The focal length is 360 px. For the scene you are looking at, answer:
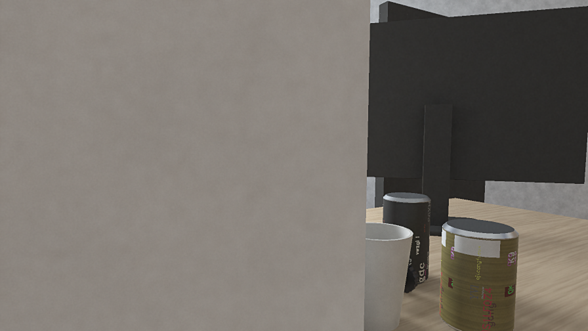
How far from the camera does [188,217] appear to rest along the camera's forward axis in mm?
210

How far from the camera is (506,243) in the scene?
0.357 m

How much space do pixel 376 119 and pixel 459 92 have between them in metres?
0.187

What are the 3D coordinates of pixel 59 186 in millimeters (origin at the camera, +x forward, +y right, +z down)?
(170, -111, 10)

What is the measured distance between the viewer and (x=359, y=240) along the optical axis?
0.305 metres

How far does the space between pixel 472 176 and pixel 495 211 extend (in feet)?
0.958

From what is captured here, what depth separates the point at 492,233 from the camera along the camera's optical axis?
0.360 metres

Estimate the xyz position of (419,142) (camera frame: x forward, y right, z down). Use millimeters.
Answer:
(829, 288, -52)

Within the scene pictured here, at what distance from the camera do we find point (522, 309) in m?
0.433

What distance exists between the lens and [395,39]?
0.826 m

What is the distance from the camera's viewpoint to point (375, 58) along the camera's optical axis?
0.841 meters

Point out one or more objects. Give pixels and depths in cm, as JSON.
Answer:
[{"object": "can", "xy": [478, 275], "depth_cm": 36.2}, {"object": "cup", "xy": [385, 274], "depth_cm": 36.8}, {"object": "monitor", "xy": [479, 100], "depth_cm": 78.9}]

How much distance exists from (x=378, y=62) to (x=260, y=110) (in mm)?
674

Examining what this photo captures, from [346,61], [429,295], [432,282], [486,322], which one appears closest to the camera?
[346,61]

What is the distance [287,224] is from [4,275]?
0.157 m

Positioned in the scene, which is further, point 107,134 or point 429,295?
point 429,295

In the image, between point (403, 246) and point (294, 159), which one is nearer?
point (294, 159)

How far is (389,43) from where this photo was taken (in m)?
0.830
